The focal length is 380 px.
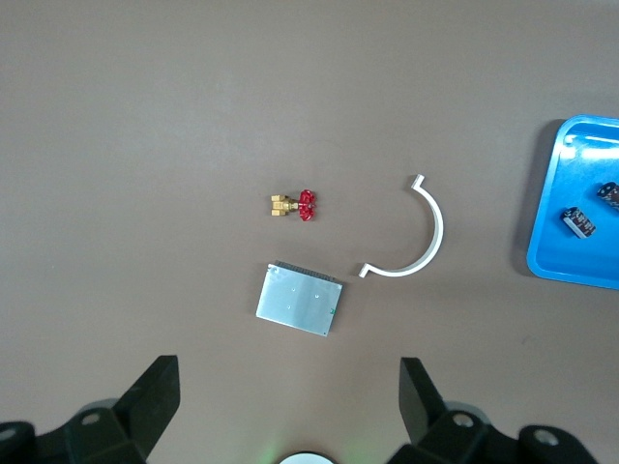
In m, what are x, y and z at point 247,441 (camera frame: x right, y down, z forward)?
(-0.129, 0.404, 0.733)

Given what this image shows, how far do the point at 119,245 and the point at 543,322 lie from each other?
777mm

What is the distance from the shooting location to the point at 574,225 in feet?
1.972

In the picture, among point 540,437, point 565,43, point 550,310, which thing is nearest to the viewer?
point 540,437

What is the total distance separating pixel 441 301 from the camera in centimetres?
66.4

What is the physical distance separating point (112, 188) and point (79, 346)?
32.0 cm

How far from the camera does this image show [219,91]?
24.93 inches

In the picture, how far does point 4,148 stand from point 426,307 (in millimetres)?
812

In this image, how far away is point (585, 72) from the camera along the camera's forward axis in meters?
0.591

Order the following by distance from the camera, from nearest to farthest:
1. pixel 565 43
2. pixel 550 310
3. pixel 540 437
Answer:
pixel 540 437 < pixel 565 43 < pixel 550 310

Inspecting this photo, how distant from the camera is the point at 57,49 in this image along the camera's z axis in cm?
63.9

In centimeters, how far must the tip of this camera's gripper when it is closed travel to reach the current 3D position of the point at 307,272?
50.2

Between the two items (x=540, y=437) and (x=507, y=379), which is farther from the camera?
(x=507, y=379)

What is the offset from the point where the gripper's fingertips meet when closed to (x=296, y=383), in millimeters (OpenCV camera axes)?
(-20, 216, 543)

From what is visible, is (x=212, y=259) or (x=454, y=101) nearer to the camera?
(x=454, y=101)

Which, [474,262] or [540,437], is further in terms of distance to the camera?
[474,262]

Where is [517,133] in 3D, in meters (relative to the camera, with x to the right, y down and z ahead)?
(0.338, -0.169, 0.612)

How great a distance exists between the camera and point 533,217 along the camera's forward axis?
63.2cm

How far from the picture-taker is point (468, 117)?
2.013 ft

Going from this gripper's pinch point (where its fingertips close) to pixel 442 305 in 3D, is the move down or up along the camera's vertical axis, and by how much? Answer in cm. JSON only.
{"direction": "down", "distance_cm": 6.2}

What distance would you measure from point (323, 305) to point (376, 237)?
0.493 feet

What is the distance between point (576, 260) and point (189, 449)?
808 millimetres

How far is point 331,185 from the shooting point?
646 mm

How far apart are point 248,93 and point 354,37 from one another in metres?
0.197

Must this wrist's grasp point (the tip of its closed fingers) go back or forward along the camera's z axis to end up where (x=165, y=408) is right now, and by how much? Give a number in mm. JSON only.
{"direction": "back", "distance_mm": 26}

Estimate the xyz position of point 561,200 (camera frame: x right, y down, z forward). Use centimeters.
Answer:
(41.6, -6.0, 62.2)

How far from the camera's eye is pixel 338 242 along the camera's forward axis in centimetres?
66.0
